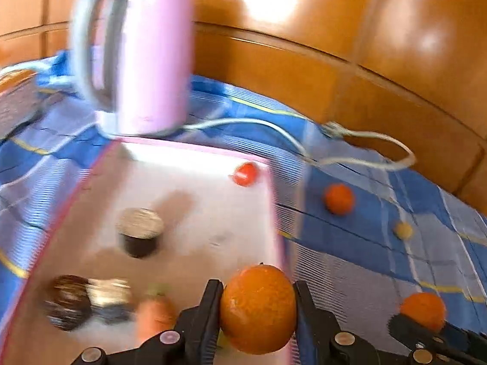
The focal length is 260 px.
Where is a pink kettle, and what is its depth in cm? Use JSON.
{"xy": [146, 49], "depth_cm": 24.8}
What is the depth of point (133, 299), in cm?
17.9
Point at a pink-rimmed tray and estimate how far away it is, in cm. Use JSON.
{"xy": [220, 226], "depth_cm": 25.6}
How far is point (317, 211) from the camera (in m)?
0.323
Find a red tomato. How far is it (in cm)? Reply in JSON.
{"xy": [244, 176], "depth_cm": 29.6}
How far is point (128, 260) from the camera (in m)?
0.202
